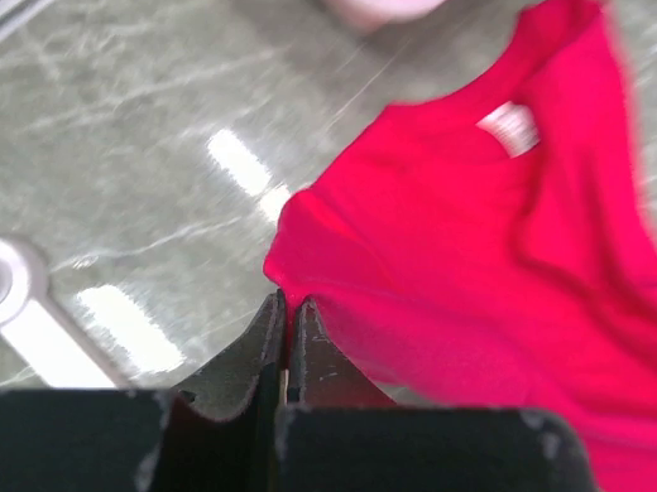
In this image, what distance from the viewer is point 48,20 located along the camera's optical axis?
33.6 cm

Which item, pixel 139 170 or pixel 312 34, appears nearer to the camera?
pixel 139 170

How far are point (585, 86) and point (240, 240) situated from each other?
0.269 meters

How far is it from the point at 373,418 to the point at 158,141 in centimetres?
34.1

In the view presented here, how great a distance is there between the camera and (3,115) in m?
0.327

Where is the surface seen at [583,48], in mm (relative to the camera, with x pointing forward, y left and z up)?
(358, -183, 142)

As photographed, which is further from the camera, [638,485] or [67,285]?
[638,485]

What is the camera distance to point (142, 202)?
336 millimetres

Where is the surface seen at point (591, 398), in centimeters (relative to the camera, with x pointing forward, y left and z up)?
(36.1, -19.1, -11.1)

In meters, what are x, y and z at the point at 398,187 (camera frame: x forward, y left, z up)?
(0.355, -0.050, 0.042)

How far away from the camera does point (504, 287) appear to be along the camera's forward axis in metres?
0.359

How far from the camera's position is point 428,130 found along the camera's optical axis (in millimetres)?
361

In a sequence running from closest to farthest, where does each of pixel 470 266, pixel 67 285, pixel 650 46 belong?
1. pixel 67 285
2. pixel 470 266
3. pixel 650 46

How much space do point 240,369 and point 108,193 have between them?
0.285m

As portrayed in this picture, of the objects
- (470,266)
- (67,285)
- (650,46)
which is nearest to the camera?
(67,285)

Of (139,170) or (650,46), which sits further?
(650,46)

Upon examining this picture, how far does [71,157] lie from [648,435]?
0.450 meters

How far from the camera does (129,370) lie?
1.071 ft

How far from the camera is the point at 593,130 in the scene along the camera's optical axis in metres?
0.355

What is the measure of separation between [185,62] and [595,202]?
1.009 ft

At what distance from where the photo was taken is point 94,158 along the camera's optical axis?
1.095 feet

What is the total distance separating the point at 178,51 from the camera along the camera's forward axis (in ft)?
1.140

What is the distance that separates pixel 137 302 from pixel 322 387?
0.281 metres
